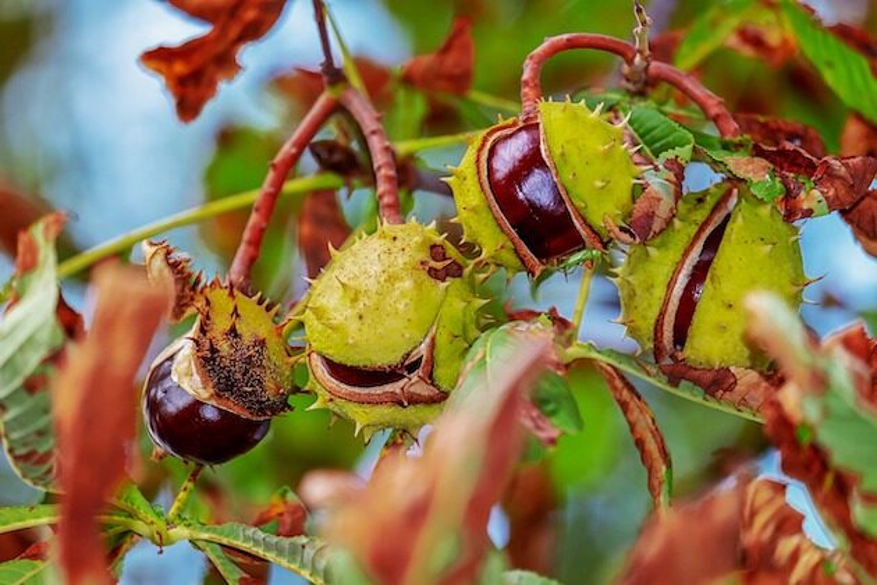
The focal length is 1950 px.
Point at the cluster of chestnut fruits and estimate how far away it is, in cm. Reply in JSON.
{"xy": [433, 291], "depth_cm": 46.6}
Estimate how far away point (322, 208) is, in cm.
61.8
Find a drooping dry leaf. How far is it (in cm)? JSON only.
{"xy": [642, 433], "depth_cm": 47.5}
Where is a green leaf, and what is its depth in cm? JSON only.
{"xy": [656, 378], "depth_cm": 46.6}
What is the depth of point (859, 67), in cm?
56.1
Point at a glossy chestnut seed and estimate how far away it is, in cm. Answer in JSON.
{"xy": [531, 194], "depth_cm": 47.0}
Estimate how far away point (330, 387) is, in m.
0.479
